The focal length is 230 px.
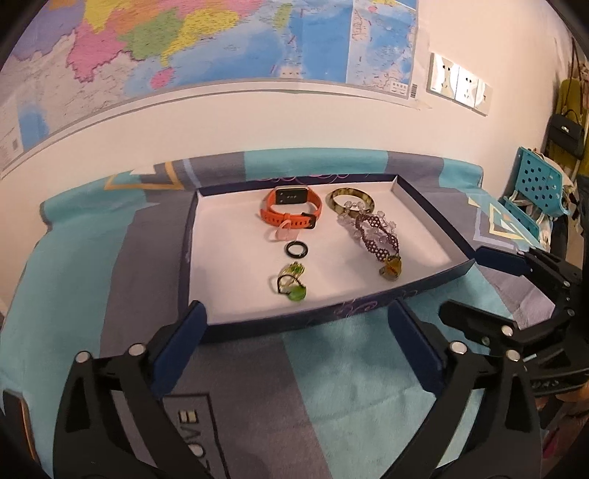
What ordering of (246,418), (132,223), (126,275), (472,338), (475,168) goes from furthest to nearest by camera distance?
(475,168), (132,223), (126,275), (246,418), (472,338)

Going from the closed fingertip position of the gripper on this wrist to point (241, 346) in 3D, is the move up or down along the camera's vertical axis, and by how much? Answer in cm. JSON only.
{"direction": "down", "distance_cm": 4.7}

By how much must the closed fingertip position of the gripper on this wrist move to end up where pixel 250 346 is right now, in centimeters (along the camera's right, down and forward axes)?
(-3.3, 4.7, 2.2)

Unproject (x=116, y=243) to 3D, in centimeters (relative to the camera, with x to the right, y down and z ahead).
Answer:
(-22.3, 0.8, 21.6)

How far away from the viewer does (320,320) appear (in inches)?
6.36

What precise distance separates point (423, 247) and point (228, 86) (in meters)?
0.336

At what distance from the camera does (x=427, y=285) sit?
183mm

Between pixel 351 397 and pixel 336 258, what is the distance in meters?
0.133

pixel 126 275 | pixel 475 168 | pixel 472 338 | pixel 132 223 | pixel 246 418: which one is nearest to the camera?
pixel 472 338

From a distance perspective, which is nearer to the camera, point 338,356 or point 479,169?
point 338,356

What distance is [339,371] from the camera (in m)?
0.141

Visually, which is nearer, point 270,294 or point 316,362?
point 316,362

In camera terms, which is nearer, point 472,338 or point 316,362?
point 472,338

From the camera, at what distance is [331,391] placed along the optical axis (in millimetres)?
130

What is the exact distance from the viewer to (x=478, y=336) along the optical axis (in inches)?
3.30

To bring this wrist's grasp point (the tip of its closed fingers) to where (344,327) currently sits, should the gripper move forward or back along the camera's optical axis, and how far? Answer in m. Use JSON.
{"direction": "forward", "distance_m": 0.038}

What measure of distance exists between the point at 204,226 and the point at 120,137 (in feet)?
0.710

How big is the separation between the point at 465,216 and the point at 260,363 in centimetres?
37.6

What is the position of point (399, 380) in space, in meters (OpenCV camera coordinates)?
(0.078, 0.109, 0.133)

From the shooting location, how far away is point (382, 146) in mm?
375

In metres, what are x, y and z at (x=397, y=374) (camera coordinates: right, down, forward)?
(0.077, 0.105, 0.137)

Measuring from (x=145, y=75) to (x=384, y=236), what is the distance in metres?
0.386

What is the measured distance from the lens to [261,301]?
18.1 cm

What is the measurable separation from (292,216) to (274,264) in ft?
0.191

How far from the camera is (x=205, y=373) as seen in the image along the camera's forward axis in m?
0.132

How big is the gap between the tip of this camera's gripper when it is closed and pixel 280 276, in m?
0.069

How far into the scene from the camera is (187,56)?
20.8cm
